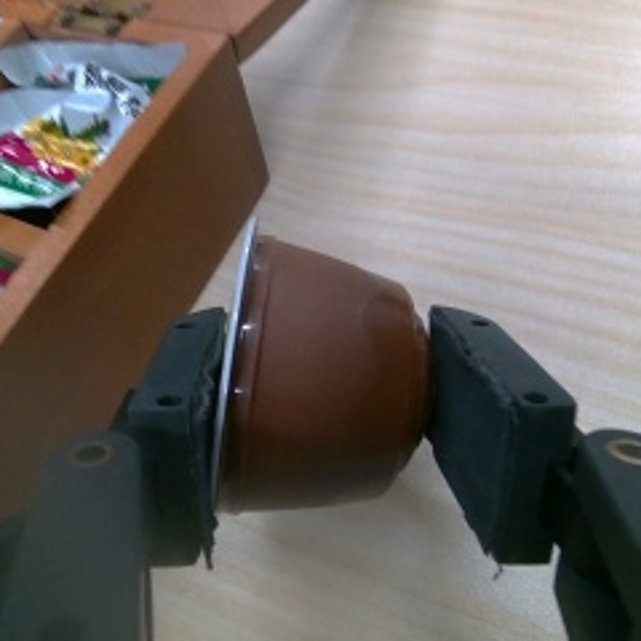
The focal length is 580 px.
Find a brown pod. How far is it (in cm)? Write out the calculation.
Position in the image: (327, 412)
Edges: (312, 507), (347, 266)
Apparent size = sqrt((347 - 312)^2 + (507 - 266)^2) = 244 px
Actual size: about 3.9 cm
Depth = focal length * actual size / apparent size = 580 * 3.9 / 244 = 9.3 cm
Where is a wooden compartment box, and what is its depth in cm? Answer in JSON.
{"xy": [118, 265], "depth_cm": 12.9}
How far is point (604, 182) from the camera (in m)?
0.16
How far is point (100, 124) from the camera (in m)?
0.14
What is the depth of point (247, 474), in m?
0.09
